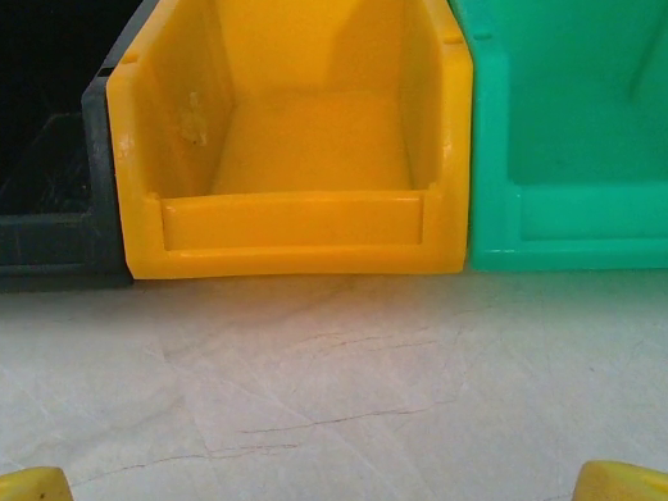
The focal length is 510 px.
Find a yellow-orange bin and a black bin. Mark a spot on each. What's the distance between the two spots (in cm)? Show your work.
Yellow-orange bin: pixel (291, 126), depth ≈ 28.3 cm
Black bin: pixel (13, 190), depth ≈ 26.8 cm
Offset in the image plane ≈ 15.4 cm
Depth offset = 28.3 - 26.8 = 1.5 cm
Distance = √(offset in the image plane² + depth offset²) = √(15.4² + 1.5²) = 15.5 cm
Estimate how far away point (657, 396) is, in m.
0.166
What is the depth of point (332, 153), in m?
0.265
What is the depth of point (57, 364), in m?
0.198
